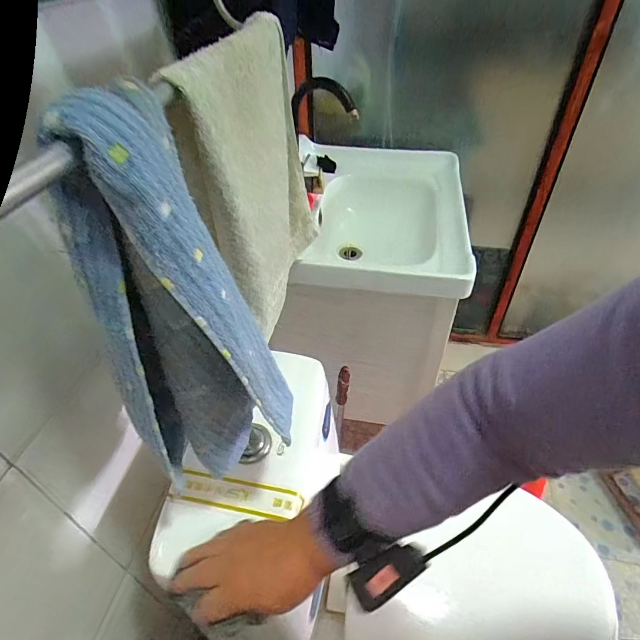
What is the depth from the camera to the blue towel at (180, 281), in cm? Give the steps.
Edge pixels: (67, 94), (234, 466)
Real size across the line of sight ≈ 32.9 cm
Size in pixels = √((234 - 67)² + (466 - 94)²) = 408 px
Focal length ≈ 410 px
Distance from the camera = focal length × real size / size in pixels = 410 × 32.9 / 408 = 33.1 cm
